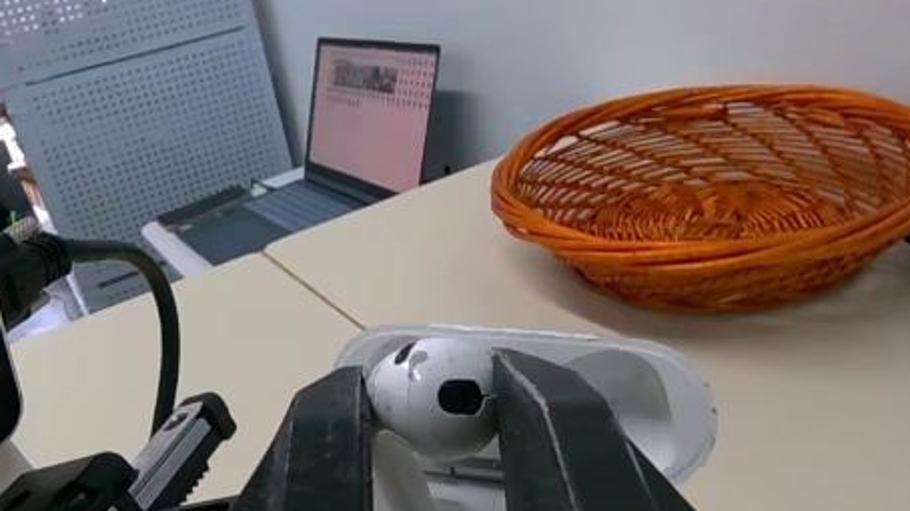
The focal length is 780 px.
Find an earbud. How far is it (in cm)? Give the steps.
Pixel: (431, 387)
Endpoints: (427, 339), (435, 459)
Size in the image = √((435 − 427)² + (459 − 339)²) = 120 px
Physical size ≈ 1.5 cm
Depth = focal length × physical size ÷ size in the image = 780 × 1.5 ÷ 120 = 9.8 cm
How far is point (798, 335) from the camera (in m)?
0.445
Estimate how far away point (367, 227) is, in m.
0.700
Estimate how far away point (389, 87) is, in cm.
102.8
